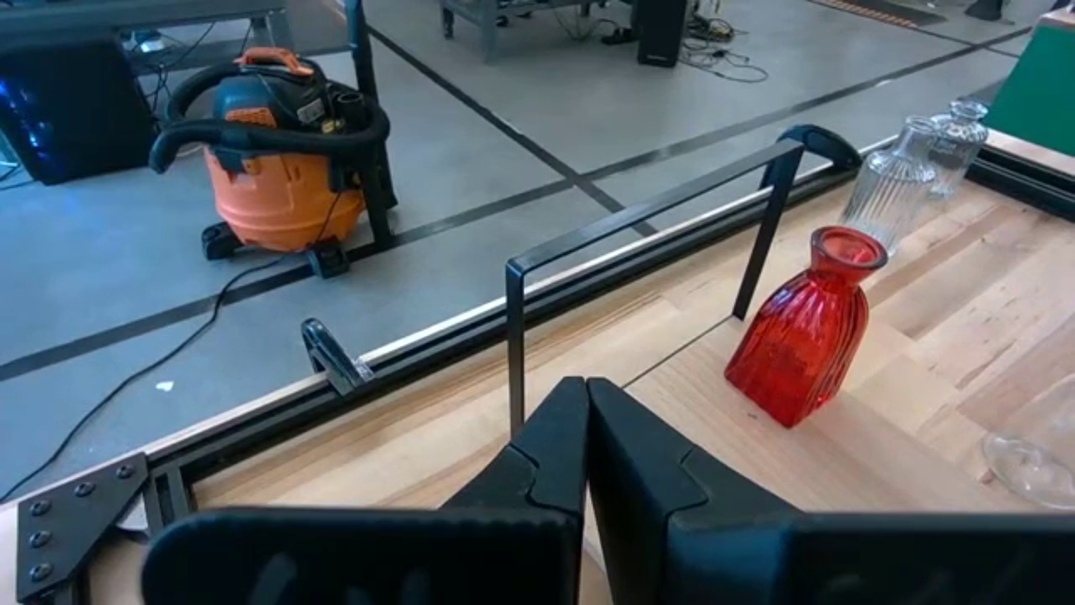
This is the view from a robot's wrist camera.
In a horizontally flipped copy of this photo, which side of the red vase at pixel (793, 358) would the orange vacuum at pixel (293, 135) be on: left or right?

right

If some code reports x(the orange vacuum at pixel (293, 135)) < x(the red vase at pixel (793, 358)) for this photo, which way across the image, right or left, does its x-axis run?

right

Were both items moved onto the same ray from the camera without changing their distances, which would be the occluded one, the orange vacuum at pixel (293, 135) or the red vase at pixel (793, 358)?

the orange vacuum

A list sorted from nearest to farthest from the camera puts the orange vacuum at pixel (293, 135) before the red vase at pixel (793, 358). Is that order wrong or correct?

wrong

